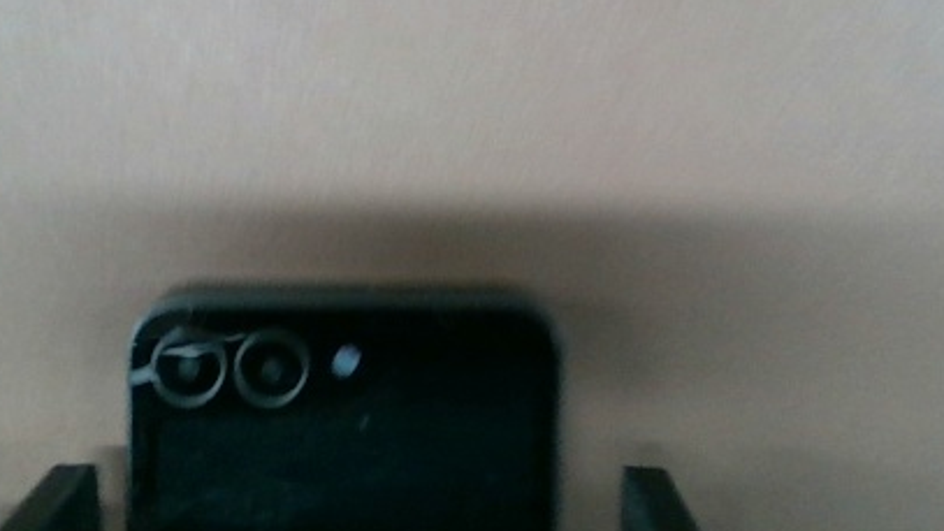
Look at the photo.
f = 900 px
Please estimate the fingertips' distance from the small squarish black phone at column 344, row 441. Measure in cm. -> ~3.8 cm
